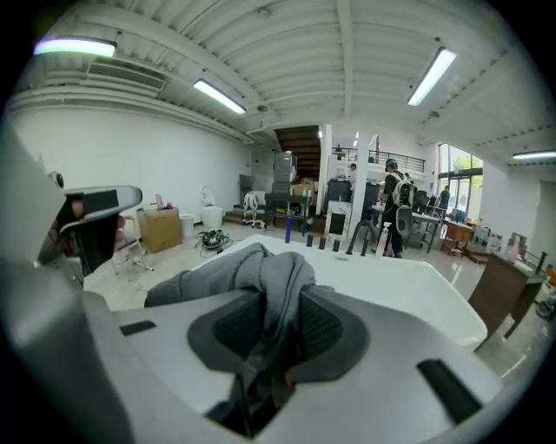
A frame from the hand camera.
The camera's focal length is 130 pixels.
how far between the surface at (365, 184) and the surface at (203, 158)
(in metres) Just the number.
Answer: 4.00
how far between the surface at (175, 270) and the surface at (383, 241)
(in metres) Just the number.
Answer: 2.25
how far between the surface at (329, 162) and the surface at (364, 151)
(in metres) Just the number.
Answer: 1.59
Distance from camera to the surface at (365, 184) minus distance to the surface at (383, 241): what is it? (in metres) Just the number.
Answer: 1.80
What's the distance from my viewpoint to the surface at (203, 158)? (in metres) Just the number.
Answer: 2.94
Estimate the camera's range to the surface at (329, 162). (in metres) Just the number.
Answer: 3.97
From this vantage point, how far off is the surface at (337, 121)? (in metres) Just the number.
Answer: 2.48
